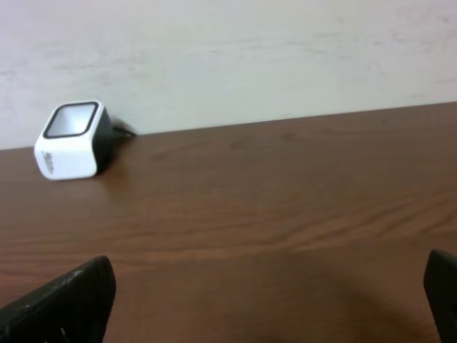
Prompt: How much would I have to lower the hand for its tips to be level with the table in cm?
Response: The drop is 16.2 cm.

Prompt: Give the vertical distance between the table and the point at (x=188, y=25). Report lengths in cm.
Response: Its height is 18.6 cm.

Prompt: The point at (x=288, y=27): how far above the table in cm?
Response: Its height is 16.7 cm.

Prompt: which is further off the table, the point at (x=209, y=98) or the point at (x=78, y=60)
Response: It's the point at (x=78, y=60).

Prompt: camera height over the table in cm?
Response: The camera is at 24.1 cm.

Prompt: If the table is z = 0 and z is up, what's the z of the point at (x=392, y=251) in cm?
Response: Its height is 0.0 cm.

